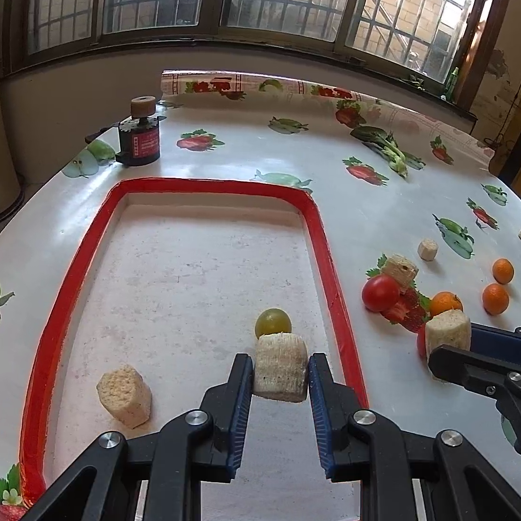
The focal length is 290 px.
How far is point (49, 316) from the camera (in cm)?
15.1
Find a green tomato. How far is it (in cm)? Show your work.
Location: (273, 321)
Endpoints: (255, 324), (289, 318)
Size in the image = sqrt((289 - 255)^2 + (324 - 318)^2) = 35 px
Physical size ≈ 2.4 cm
Distance = focal length * physical size / size in the image = 290 * 2.4 / 35 = 19.9 cm
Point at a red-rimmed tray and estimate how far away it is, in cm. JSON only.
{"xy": [50, 351], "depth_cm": 14.6}
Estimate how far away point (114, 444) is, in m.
0.064
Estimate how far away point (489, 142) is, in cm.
113.8
